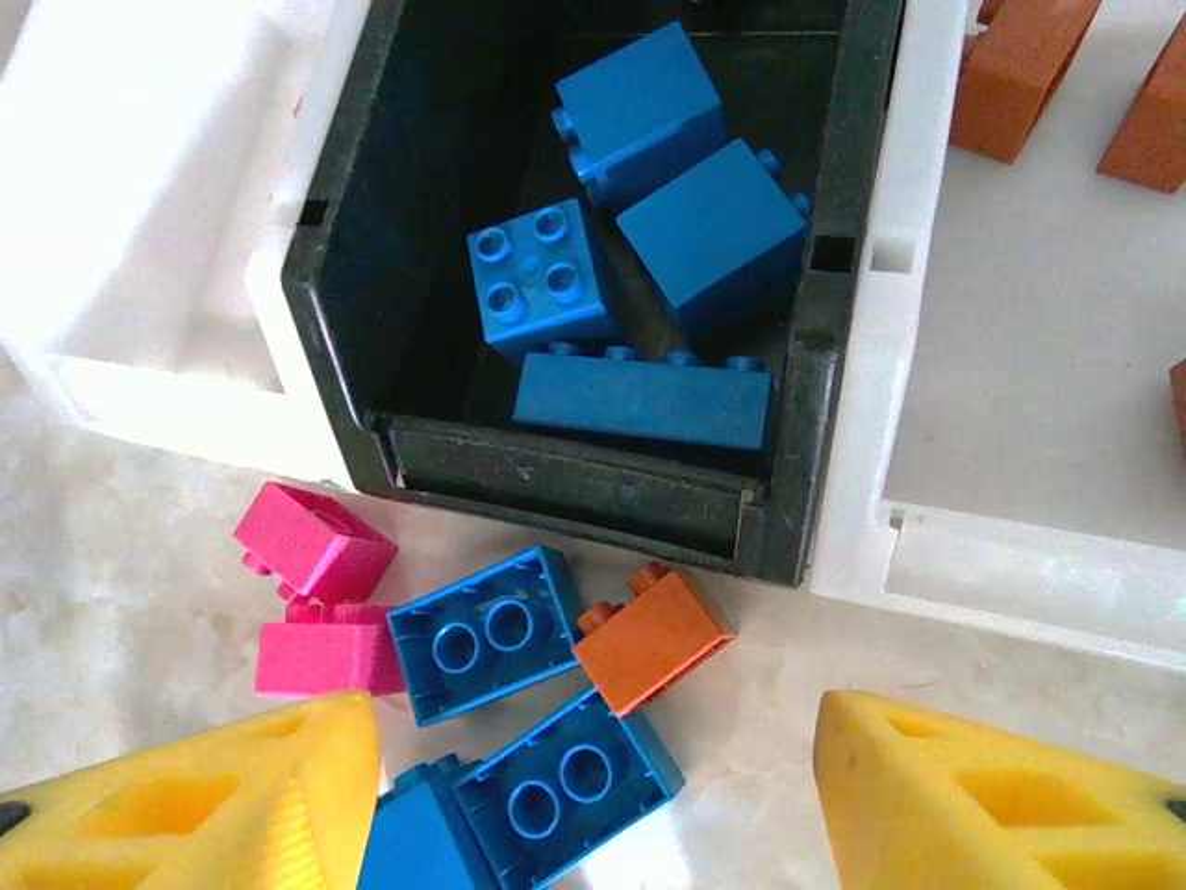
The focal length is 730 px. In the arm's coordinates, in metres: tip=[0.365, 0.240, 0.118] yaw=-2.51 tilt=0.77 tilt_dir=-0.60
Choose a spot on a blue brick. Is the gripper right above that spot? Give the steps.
Blue brick: at (586, 774)
Going straight down, the gripper lands at: (718, 690)
Offset right in the picture ≈ -0.031 m
Offset up in the picture ≈ -0.018 m
Picture right, in the arm's axes = (cos(yaw), sin(yaw)) = (cos(-2.51), sin(-2.51)) = (-0.807, -0.590)
Picture up, in the arm's axes = (-sin(yaw), cos(yaw)) = (0.590, -0.807)
Move = offset right * picture right + offset up * picture up = -0.031 * (-0.807, -0.590) + (-0.018) * (0.590, -0.807) = (0.014, 0.033) m
Target = tip + move = (0.365, 0.240) + (0.014, 0.033) = (0.379, 0.273) m
Distance to move = sqrt(0.014^2 + 0.033^2) = 0.036 m
Lined up (within 0.02 m)? 0.036 >= 0.02, so no
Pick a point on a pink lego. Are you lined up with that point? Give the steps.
Pink lego: at (302, 538)
Going straight down, the gripper lands at: (718, 690)
Offset right in the picture ≈ -0.108 m
Offset up in the picture ≈ 0.041 m
Picture right, in the arm's axes = (cos(yaw), sin(yaw)) = (cos(-2.51), sin(-2.51)) = (-0.807, -0.590)
Picture up, in the arm's axes = (-sin(yaw), cos(yaw)) = (0.590, -0.807)
Move = offset right * picture right + offset up * picture up = -0.108 * (-0.807, -0.590) + 0.041 * (0.590, -0.807) = (0.111, 0.031) m
Target = tip + move = (0.365, 0.240) + (0.111, 0.031) = (0.476, 0.271) m
Distance to move = sqrt(0.111^2 + 0.031^2) = 0.115 m
Lined up (within 0.02 m)? 0.115 >= 0.02, so no
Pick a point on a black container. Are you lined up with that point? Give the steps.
Black container: at (441, 149)
Going straight down, the gripper lands at: (718, 690)
Offset right in the picture ≈ -0.058 m
Offset up in the picture ≈ 0.138 m
Picture right, in the arm's axes = (cos(yaw), sin(yaw)) = (cos(-2.51), sin(-2.51)) = (-0.807, -0.590)
Picture up, in the arm's axes = (-sin(yaw), cos(yaw)) = (0.590, -0.807)
Move = offset right * picture right + offset up * picture up = -0.058 * (-0.807, -0.590) + 0.138 * (0.590, -0.807) = (0.128, -0.077) m
Target = tip + move = (0.365, 0.240) + (0.128, -0.077) = (0.493, 0.163) m
Distance to move = sqrt(0.128^2 + (-0.077)^2) = 0.149 m
Lined up (within 0.02 m)? 0.149 >= 0.02, so no
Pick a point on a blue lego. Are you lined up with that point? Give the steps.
Blue lego: at (640, 115)
Going straight down, the gripper lands at: (718, 690)
Offset right in the picture ≈ -0.009 m
Offset up in the picture ≈ 0.150 m
Picture right, in the arm's axes = (cos(yaw), sin(yaw)) = (cos(-2.51), sin(-2.51)) = (-0.807, -0.590)
Picture up, in the arm's axes = (-sin(yaw), cos(yaw)) = (0.590, -0.807)
Move = offset right * picture right + offset up * picture up = -0.009 * (-0.807, -0.590) + 0.150 * (0.590, -0.807) = (0.096, -0.116) m
Target = tip + move = (0.365, 0.240) + (0.096, -0.116) = (0.461, 0.124) m
Distance to move = sqrt(0.096^2 + (-0.116)^2) = 0.151 m
Lined up (within 0.02 m)? 0.151 >= 0.02, so no
